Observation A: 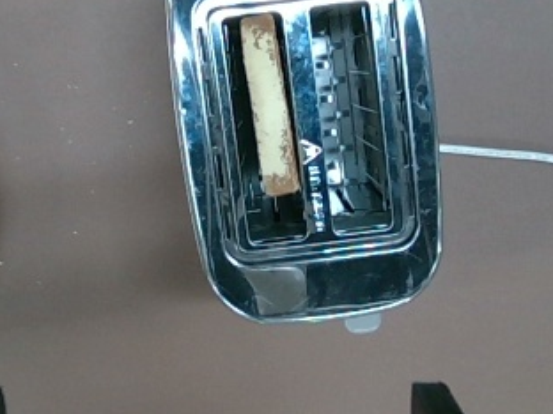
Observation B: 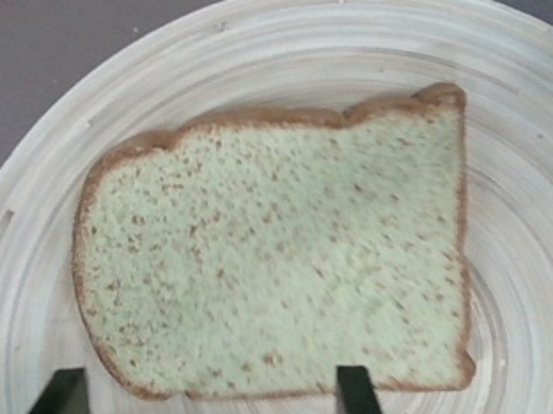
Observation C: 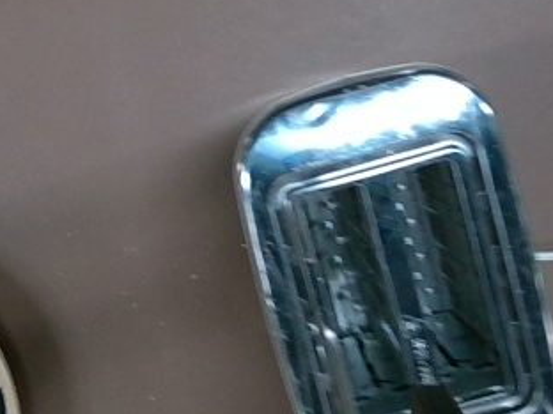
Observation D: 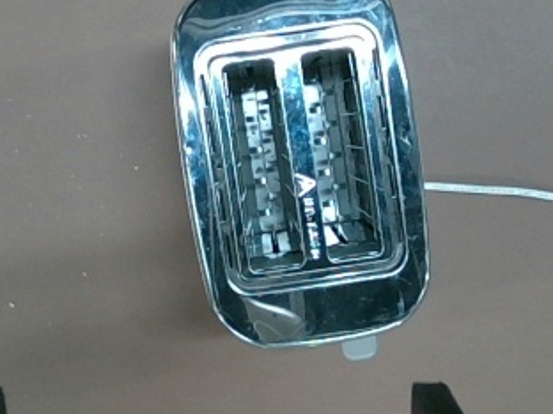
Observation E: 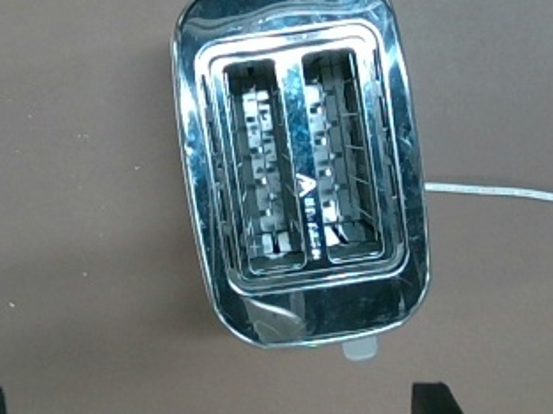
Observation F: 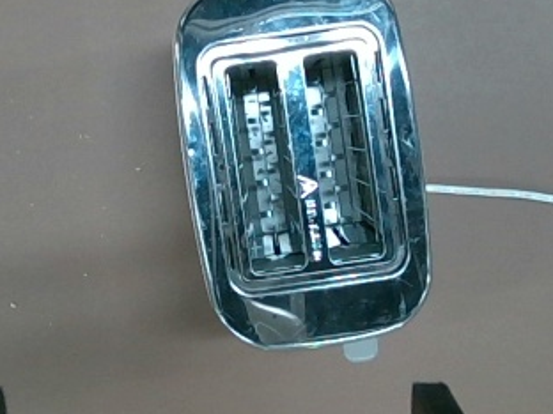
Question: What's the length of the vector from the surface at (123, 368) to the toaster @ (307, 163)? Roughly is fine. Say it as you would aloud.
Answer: Thirty-one centimetres

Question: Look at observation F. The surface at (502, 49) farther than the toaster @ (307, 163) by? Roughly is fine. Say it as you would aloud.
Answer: Eighteen centimetres

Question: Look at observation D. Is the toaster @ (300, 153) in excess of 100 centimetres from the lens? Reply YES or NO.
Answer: NO

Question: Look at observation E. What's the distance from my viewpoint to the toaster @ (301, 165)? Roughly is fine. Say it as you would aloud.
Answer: Forty-five centimetres

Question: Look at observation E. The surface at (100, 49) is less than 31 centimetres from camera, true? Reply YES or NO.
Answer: NO

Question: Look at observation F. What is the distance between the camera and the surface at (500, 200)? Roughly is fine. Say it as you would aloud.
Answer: Sixty-four centimetres

